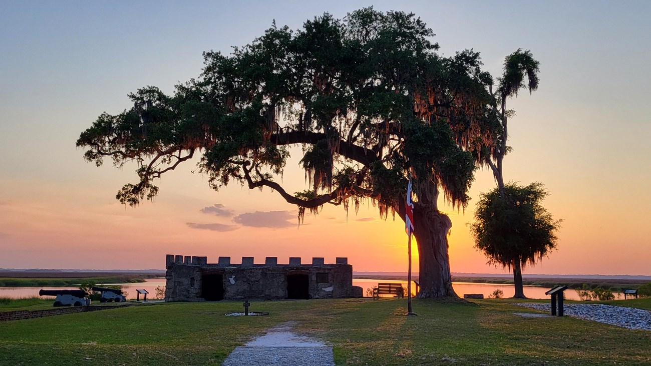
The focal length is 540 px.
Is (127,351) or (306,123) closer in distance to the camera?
(127,351)

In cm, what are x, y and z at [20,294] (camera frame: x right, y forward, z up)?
(-2832, 5028, -1033)

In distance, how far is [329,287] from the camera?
34.7 metres

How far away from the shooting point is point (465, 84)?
1070 inches

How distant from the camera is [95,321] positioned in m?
19.7

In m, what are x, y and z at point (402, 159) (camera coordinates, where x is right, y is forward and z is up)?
(3.54, 24.92, 1.06)

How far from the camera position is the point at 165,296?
32938 millimetres

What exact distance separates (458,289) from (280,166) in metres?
55.6

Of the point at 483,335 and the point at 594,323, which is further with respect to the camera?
the point at 594,323

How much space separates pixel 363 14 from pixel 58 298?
75.4 feet

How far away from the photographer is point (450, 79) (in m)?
27.3

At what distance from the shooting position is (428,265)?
27.5 meters

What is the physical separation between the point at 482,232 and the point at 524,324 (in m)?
20.7

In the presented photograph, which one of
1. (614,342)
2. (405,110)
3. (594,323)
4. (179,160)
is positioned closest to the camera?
(614,342)

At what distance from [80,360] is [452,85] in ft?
71.8

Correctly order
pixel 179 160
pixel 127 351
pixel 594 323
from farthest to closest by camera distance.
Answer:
pixel 179 160 → pixel 594 323 → pixel 127 351

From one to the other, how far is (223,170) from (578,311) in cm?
1724

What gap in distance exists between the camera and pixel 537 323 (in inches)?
687

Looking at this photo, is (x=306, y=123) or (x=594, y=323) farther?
(x=306, y=123)

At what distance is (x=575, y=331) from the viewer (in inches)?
610

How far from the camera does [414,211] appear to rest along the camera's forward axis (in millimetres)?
28156

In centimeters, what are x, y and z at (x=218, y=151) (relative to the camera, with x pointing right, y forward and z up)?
(-505, 2545, 146)

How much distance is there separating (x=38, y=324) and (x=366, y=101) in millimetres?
16034
